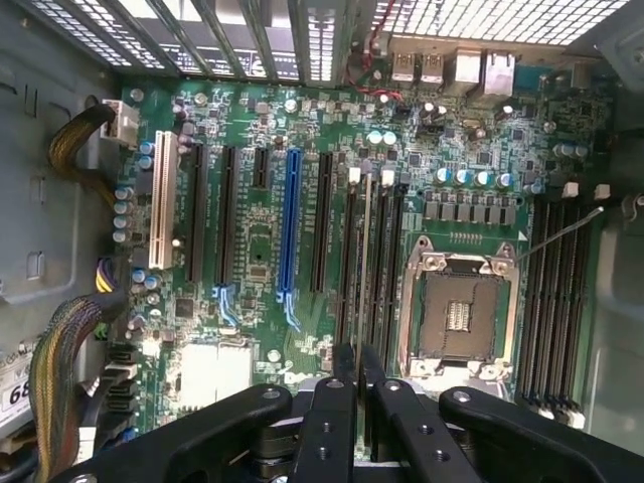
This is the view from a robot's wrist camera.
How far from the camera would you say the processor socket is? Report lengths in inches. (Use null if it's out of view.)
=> 10.3
